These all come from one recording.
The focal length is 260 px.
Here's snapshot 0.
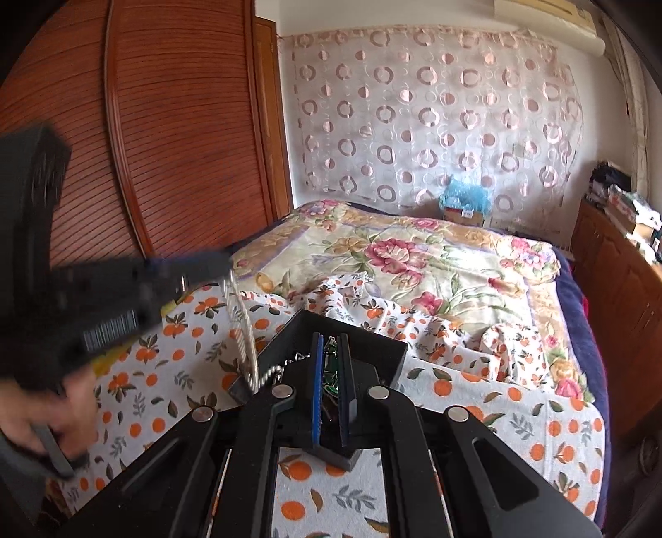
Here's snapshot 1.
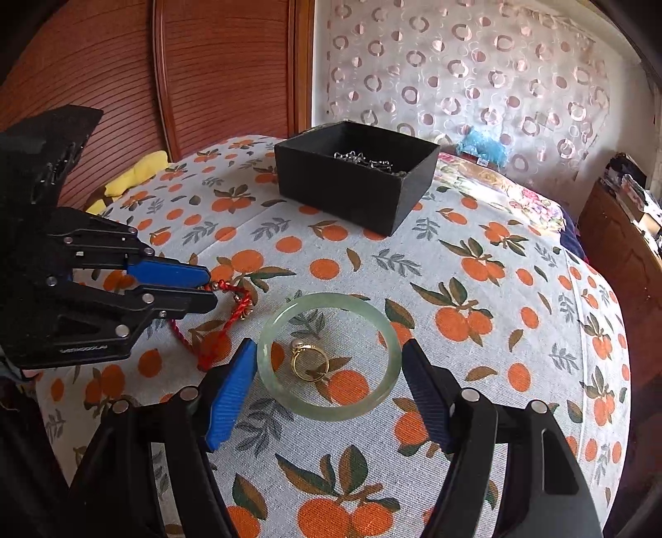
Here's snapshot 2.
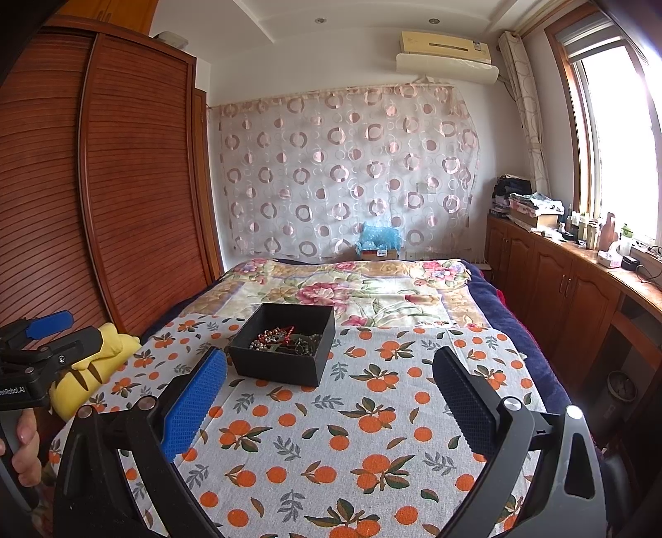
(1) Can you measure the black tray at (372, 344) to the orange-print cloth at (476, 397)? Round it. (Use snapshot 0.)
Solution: 5 inches
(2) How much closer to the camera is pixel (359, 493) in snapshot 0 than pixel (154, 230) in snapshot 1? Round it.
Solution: 2 inches
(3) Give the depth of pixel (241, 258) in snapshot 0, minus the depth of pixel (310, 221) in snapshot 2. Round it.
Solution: -48 inches
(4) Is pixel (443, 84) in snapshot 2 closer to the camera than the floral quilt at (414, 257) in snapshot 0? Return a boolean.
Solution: false
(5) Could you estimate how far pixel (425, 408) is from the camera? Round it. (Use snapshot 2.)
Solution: 10 inches
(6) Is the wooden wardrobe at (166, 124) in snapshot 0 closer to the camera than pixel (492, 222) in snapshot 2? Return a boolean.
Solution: true
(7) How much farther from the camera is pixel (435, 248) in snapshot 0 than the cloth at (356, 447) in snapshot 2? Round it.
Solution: 32 inches
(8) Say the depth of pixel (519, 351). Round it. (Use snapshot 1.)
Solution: 5 inches
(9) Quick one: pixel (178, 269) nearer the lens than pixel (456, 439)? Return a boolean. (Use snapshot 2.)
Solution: false
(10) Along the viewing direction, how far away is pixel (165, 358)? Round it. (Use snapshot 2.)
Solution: 15 inches
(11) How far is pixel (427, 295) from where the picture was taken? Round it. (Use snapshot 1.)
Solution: 7 inches
